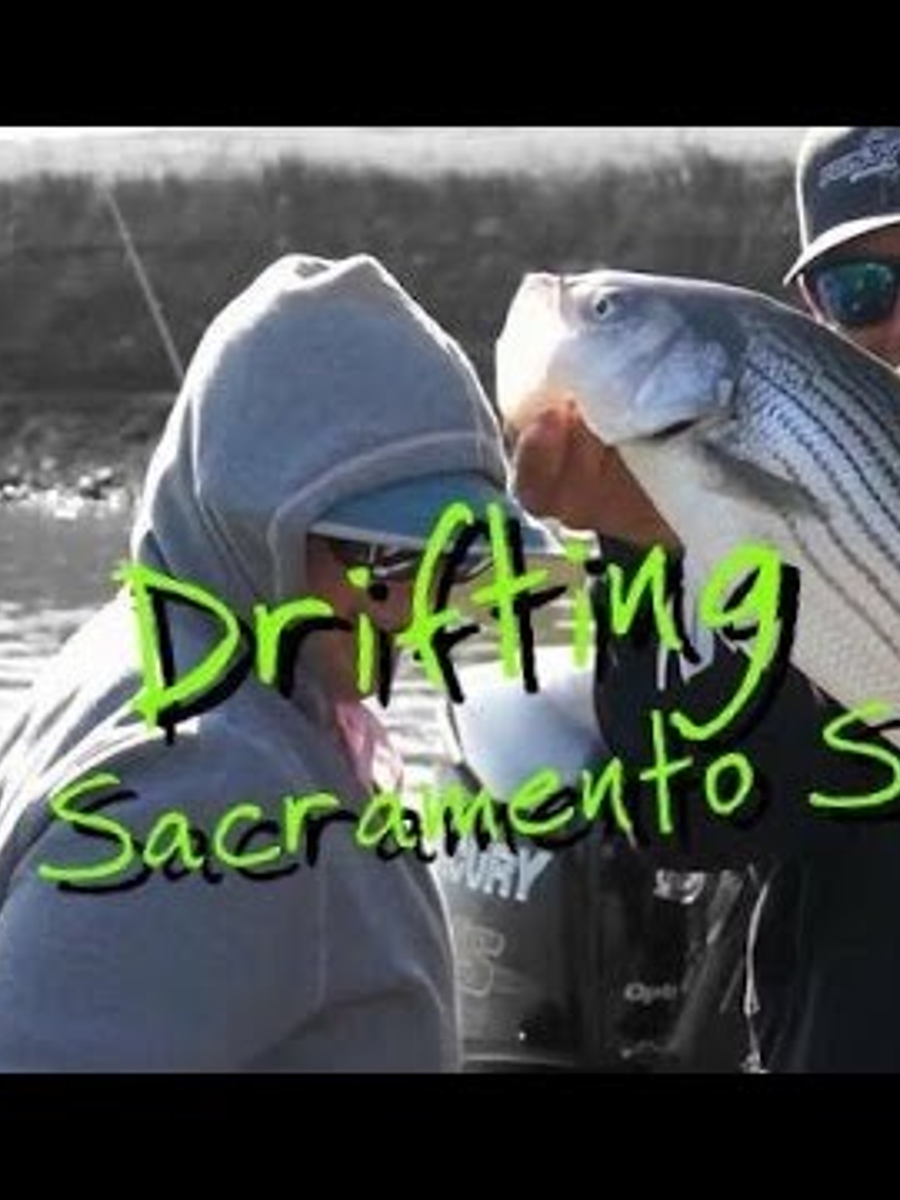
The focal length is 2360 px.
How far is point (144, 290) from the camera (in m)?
4.273
